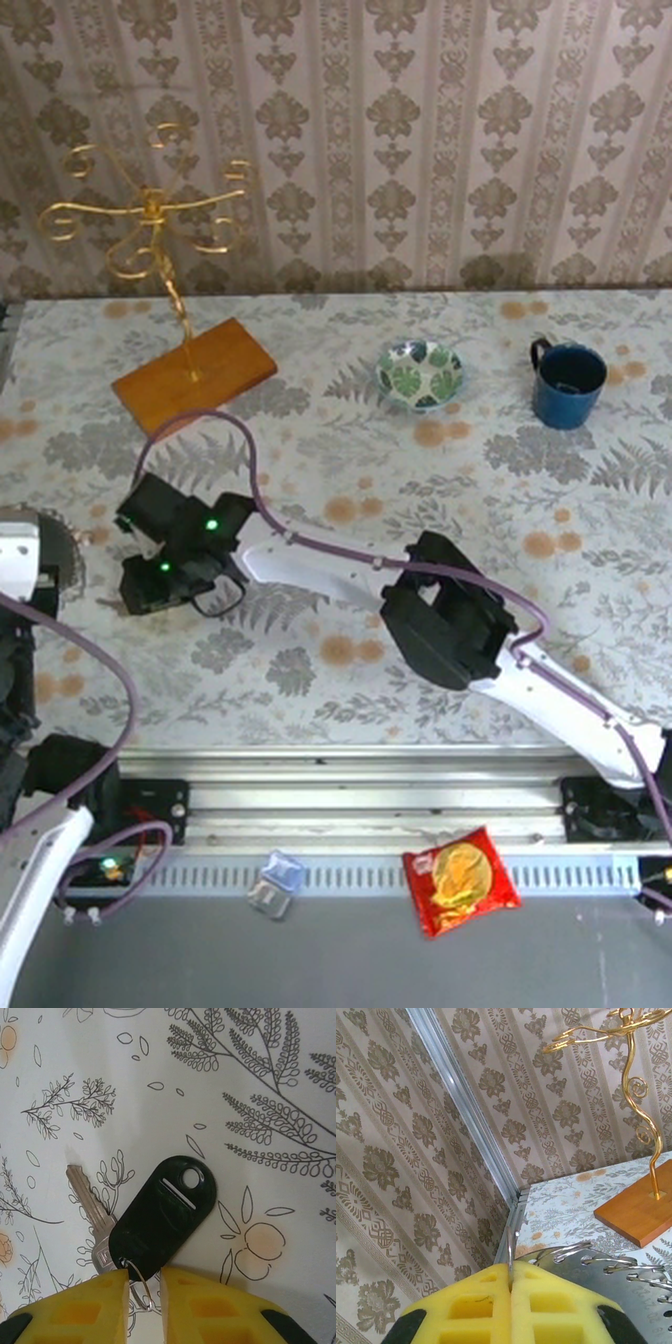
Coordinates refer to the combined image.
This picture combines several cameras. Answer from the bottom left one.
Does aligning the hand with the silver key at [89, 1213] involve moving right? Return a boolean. False
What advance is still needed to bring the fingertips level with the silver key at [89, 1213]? Close to 0.023 m.
